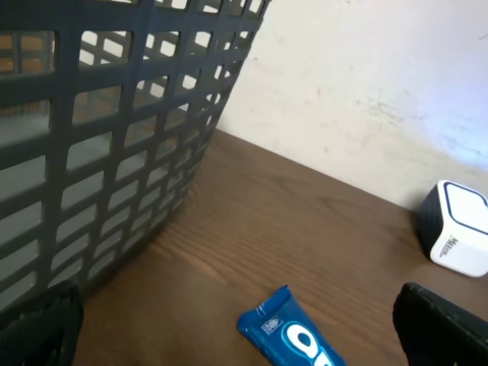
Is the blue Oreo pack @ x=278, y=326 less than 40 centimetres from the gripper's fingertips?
Yes.
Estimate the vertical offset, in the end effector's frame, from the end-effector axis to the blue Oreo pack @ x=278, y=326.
15.4 centimetres down.
